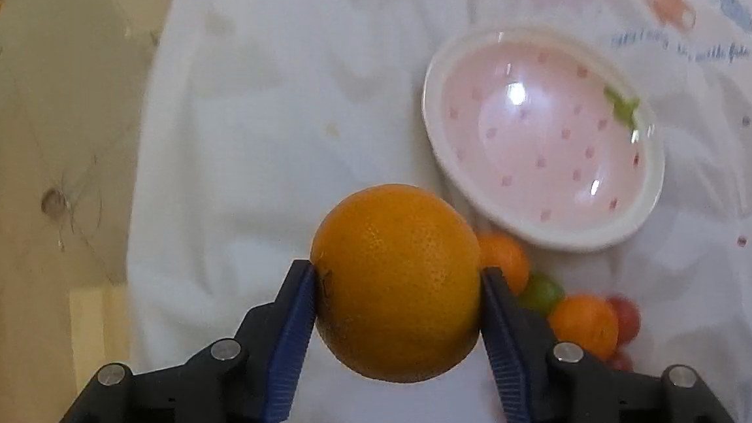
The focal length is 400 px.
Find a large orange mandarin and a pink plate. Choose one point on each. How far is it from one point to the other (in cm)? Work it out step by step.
Large orange mandarin: at (394, 255), depth: about 10.3 cm
Pink plate: at (525, 126), depth: about 30.1 cm
Gap in the image plane: about 11.6 cm
Depth gap = 30.1 - 10.3 = 19.8 cm
Total distance = sqrt(gap in the image plane^2 + depth gap^2) = sqrt(11.6^2 + 19.8^2) = 22.9 cm
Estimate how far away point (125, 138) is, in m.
0.83
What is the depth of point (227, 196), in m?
0.24
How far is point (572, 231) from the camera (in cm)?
24.4
